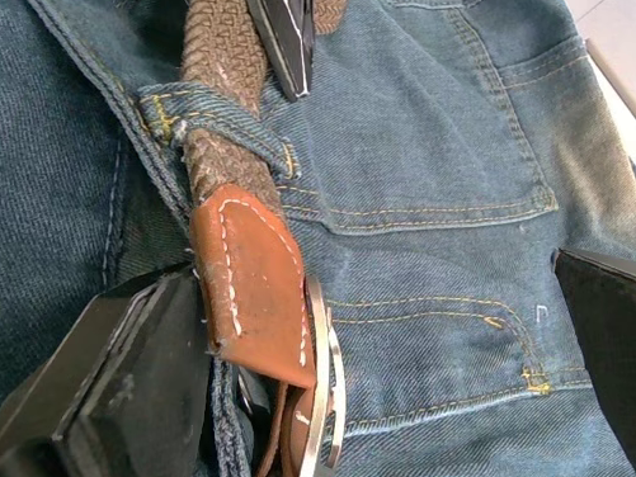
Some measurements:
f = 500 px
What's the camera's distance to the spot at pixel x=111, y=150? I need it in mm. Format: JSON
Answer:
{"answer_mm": 135}
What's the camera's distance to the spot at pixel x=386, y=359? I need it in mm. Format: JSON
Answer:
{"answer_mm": 171}
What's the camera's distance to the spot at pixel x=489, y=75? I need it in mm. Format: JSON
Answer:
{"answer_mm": 307}
